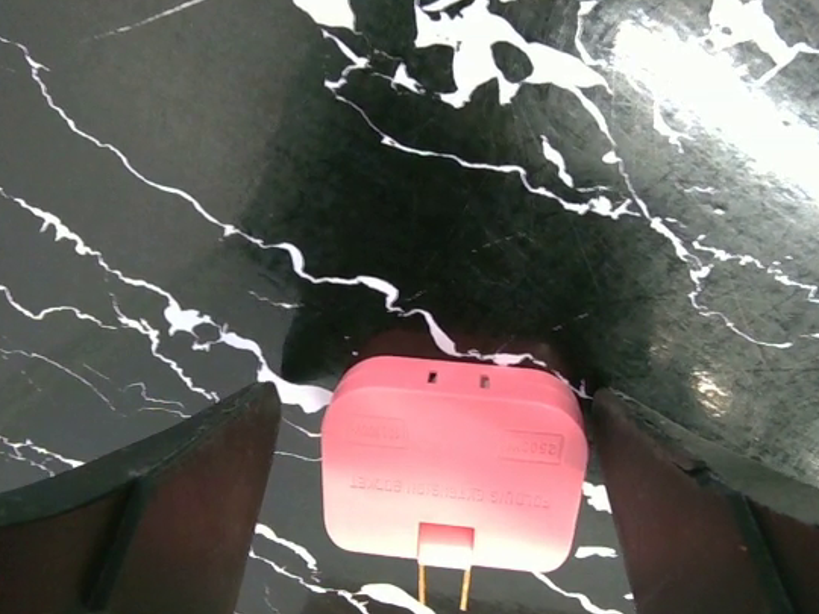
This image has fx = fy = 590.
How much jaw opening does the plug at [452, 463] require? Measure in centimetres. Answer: 6.4 cm
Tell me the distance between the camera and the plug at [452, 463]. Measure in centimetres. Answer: 14.2 cm
